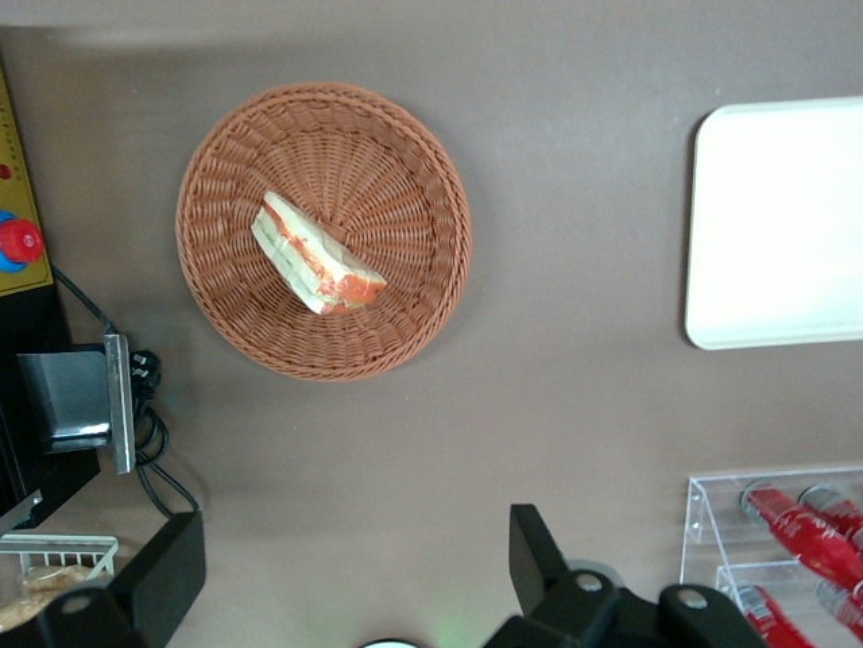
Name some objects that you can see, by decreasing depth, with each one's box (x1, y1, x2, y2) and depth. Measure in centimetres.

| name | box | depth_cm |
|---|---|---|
| clear plastic bin | [680, 467, 863, 648] | 68.0 |
| wrapped sandwich | [0, 564, 92, 633] | 64.0 |
| white rectangular tray | [685, 97, 863, 350] | 59.0 |
| round wicker basket | [177, 84, 472, 381] | 54.5 |
| red soda bottle | [742, 482, 863, 598] | 53.9 |
| red emergency stop button | [0, 219, 44, 263] | 51.4 |
| wrapped sandwich | [252, 192, 387, 315] | 48.5 |

